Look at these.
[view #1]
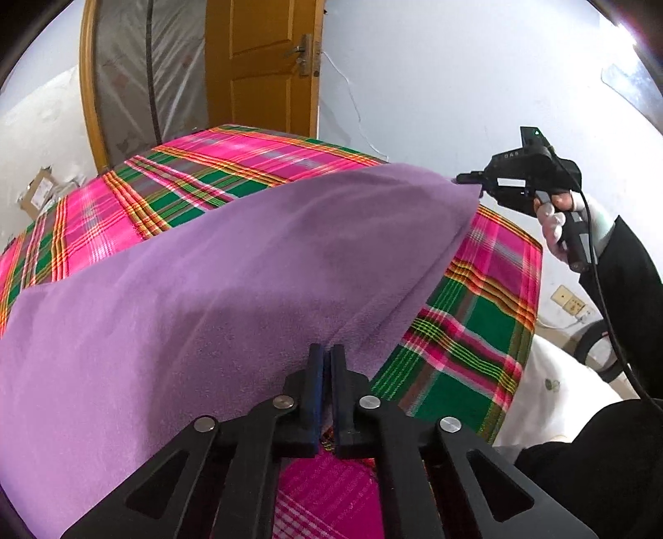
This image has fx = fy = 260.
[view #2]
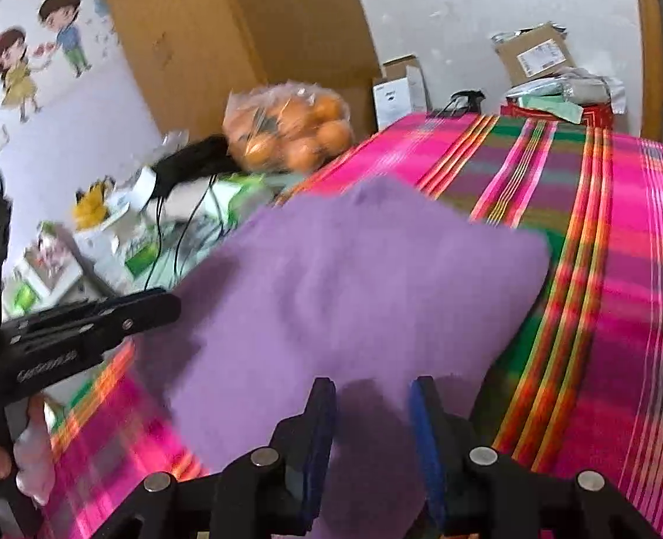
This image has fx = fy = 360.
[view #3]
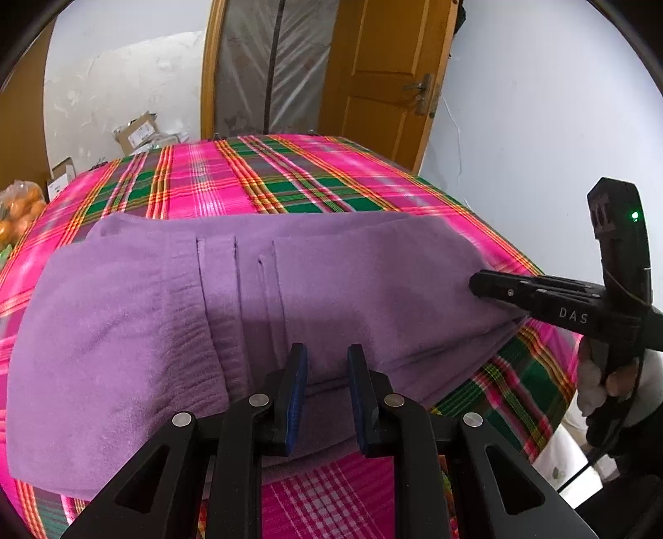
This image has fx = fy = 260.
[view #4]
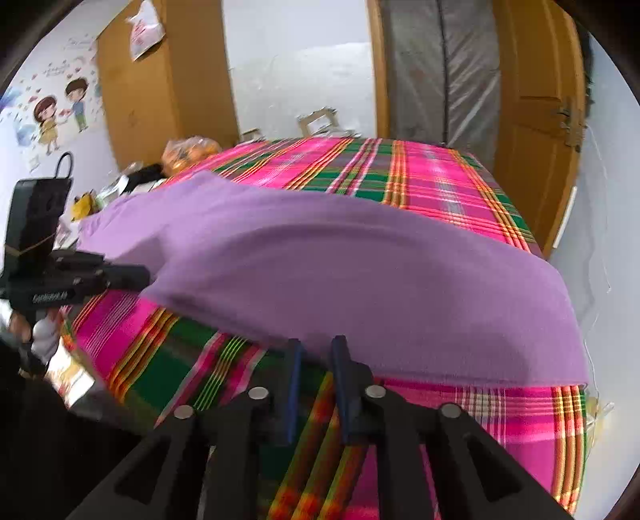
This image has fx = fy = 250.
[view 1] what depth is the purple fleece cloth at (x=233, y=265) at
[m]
0.16
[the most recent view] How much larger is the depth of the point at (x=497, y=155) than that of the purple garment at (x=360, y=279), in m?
1.02
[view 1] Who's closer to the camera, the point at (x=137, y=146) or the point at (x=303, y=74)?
point at (x=303, y=74)
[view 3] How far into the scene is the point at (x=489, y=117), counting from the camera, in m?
0.67
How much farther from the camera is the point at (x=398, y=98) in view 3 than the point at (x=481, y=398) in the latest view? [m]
0.77
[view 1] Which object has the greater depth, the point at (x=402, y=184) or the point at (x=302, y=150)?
point at (x=302, y=150)
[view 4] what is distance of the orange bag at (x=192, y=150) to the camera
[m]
0.88
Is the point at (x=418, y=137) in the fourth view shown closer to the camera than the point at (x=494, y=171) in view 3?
no
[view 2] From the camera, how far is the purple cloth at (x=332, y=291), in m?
0.18
